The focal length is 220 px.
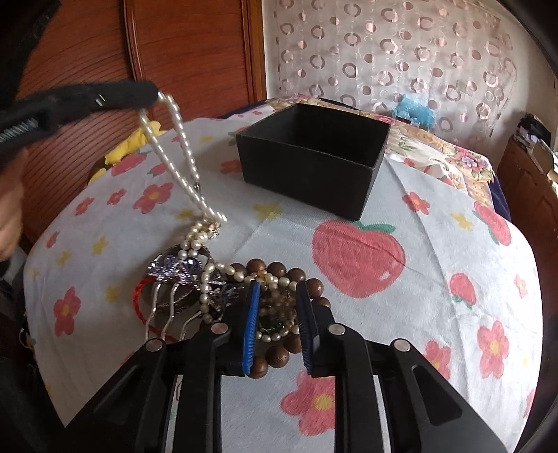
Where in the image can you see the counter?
[436,265]

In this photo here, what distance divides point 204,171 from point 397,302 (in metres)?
0.24

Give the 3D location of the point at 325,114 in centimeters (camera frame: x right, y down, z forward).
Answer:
(5.9, -15.1, 23.4)

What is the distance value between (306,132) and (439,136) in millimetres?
1892

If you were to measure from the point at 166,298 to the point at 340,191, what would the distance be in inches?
5.91

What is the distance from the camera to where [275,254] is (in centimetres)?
16.3

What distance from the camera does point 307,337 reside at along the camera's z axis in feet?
0.24

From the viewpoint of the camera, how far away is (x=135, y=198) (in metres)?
0.22

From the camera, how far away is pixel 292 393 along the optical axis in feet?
0.32

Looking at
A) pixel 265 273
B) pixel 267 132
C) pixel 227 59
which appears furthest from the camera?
pixel 227 59

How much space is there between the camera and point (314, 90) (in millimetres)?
1726

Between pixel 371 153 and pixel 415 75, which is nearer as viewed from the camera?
pixel 371 153

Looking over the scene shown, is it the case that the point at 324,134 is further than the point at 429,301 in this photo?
Yes

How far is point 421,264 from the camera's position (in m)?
0.15

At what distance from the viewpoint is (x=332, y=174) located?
0.520 feet

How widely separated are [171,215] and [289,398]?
19.0 centimetres

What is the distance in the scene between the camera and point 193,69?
0.72m

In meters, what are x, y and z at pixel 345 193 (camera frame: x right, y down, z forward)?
(0.054, -0.033, 0.164)
